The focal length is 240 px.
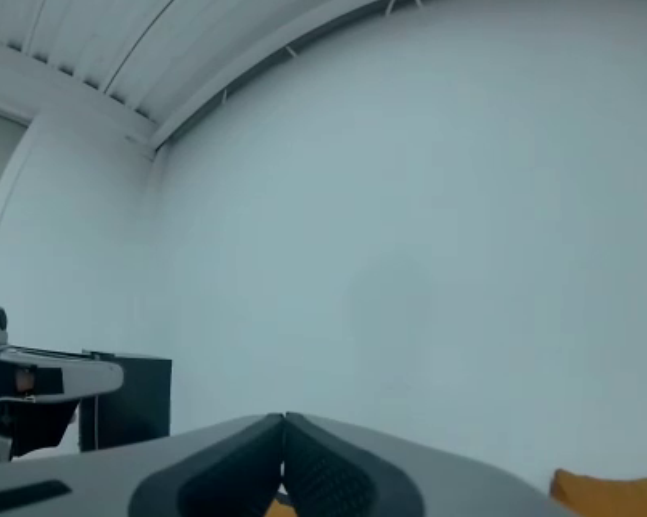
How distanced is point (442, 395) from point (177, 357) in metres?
1.024

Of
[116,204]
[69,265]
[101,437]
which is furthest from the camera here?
[116,204]

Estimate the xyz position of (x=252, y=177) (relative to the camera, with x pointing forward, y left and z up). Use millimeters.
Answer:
(999, 292, 354)

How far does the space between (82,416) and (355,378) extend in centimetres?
97.9

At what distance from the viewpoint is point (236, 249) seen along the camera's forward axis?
2.987 ft

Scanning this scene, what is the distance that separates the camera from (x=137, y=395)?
70.9 cm

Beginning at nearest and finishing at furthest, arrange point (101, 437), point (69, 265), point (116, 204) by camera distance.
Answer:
point (101, 437), point (69, 265), point (116, 204)

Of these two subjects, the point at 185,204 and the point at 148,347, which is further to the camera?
the point at 185,204

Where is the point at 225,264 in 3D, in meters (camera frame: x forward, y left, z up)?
(0.917, 0.389, -0.016)

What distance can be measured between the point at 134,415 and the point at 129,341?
2.155 ft

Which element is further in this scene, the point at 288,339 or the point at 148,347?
the point at 148,347

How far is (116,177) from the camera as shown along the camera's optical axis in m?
1.282

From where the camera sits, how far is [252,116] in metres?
1.170

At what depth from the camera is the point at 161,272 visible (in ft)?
3.768

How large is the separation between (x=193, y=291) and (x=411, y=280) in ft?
2.878

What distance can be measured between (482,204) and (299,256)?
529 millimetres

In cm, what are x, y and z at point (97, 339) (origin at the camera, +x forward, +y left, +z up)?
(101.1, 134.2, -45.1)

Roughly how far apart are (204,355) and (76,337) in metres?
0.934

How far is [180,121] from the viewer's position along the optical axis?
5.102 feet

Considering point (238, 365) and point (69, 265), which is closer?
point (238, 365)

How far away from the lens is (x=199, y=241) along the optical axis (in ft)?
3.426

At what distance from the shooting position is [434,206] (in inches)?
24.85

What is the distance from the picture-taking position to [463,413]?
1.468 feet
